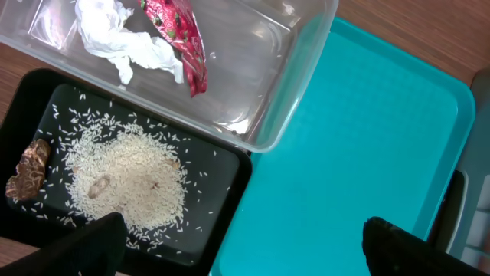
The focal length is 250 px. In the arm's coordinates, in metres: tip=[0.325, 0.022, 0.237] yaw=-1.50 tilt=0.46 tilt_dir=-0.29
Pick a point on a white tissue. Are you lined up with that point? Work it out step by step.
White tissue: at (125, 46)
Where the gripper would land: (214, 158)
Offset right in the picture ≈ -0.103 m
Offset up in the picture ≈ 0.130 m
Picture right, in the arm's axes = (cos(yaw), sin(yaw)) = (cos(-1.50), sin(-1.50)) = (0.071, -0.997)
Picture up, in the arm's axes = (-sin(yaw), cos(yaw)) = (0.997, 0.071)
Move = offset right × picture right + offset up × picture up = -0.103 × (0.071, -0.997) + 0.130 × (0.997, 0.071) = (0.122, 0.112) m
Goal = tip + move = (0.325, 0.022) + (0.122, 0.112) = (0.447, 0.134) m
Distance to move = √(0.122² + 0.112²) = 0.166 m
Lined up (within 0.02 m)? 0.166 ≥ 0.02, so no
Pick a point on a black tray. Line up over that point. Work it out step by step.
Black tray: at (47, 88)
Where the gripper would land: (214, 158)
Offset right in the picture ≈ -0.200 m
Offset up in the picture ≈ 0.084 m
Picture right, in the arm's axes = (cos(yaw), sin(yaw)) = (cos(-1.50), sin(-1.50)) = (0.071, -0.997)
Picture up, in the arm's axes = (-sin(yaw), cos(yaw)) = (0.997, 0.071)
Move = offset right × picture right + offset up × picture up = -0.200 × (0.071, -0.997) + 0.084 × (0.997, 0.071) = (0.070, 0.205) m
Goal = tip + move = (0.325, 0.022) + (0.070, 0.205) = (0.395, 0.227) m
Distance to move = √(0.070² + 0.205²) = 0.217 m
Lined up to begin with (within 0.02 m)? 0.217 ≥ 0.02, so no
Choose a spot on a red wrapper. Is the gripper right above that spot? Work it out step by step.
Red wrapper: at (169, 12)
Where the gripper would land: (214, 158)
Offset right in the picture ≈ -0.055 m
Offset up in the picture ≈ 0.171 m
Picture right, in the arm's axes = (cos(yaw), sin(yaw)) = (cos(-1.50), sin(-1.50)) = (0.071, -0.997)
Picture up, in the arm's axes = (-sin(yaw), cos(yaw)) = (0.997, 0.071)
Move = offset right × picture right + offset up × picture up = -0.055 × (0.071, -0.997) + 0.171 × (0.997, 0.071) = (0.167, 0.067) m
Goal = tip + move = (0.325, 0.022) + (0.167, 0.067) = (0.492, 0.089) m
Distance to move = √(0.167² + 0.067²) = 0.180 m
Lined up (within 0.02 m)? 0.180 ≥ 0.02, so no
